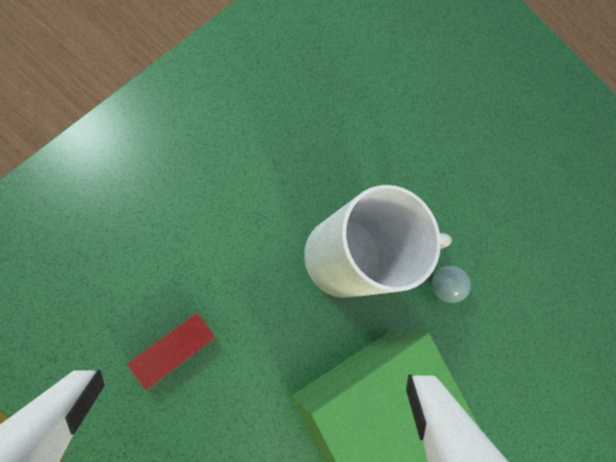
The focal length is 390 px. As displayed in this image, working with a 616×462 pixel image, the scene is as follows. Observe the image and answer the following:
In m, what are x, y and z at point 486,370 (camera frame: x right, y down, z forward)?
(0.201, 0.156, 0.437)

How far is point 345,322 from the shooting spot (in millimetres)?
404

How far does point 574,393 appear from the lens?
0.46 metres

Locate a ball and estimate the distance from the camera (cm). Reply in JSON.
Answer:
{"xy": [450, 284], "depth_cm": 40.6}

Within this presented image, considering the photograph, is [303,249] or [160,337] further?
[303,249]

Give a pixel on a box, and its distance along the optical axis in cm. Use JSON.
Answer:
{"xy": [373, 400], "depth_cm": 32.2}

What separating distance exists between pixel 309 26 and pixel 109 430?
1.542 feet

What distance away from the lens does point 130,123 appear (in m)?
0.39

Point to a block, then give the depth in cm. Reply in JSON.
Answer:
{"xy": [170, 350], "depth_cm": 33.7}

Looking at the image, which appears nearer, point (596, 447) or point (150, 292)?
point (150, 292)

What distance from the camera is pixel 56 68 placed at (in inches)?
39.88

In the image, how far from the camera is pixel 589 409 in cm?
46.3

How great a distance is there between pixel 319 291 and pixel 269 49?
280 millimetres

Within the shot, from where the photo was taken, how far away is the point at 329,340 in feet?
1.30

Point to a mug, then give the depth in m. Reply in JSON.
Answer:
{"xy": [375, 244], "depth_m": 0.428}

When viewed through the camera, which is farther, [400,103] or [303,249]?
[400,103]

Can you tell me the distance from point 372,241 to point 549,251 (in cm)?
24.6

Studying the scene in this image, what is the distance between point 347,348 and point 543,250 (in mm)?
291

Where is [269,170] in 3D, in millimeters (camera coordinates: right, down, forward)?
(-41, -64, 417)

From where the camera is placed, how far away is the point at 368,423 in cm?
31.7

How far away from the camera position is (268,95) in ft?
1.43
